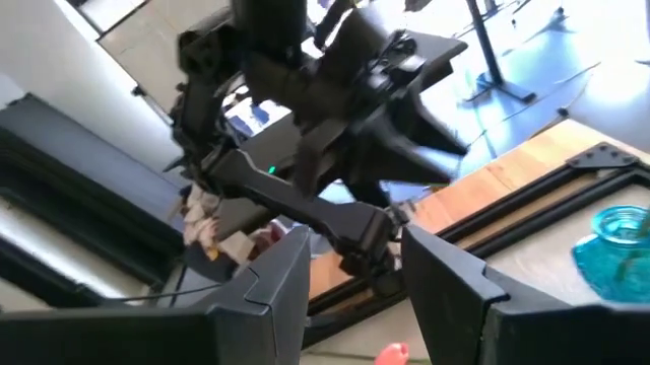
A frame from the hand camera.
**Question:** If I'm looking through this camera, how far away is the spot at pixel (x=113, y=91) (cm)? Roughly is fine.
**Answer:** around 270 centimetres

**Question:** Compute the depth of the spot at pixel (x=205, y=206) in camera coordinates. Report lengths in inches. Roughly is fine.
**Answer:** around 53 inches

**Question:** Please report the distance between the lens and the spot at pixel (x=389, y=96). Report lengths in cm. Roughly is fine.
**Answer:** around 29 centimetres

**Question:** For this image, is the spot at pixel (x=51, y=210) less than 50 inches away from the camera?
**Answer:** no

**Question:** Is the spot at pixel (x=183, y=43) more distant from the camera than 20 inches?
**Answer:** no

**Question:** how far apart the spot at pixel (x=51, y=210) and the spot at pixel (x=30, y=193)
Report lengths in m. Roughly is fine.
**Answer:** around 0.17 metres

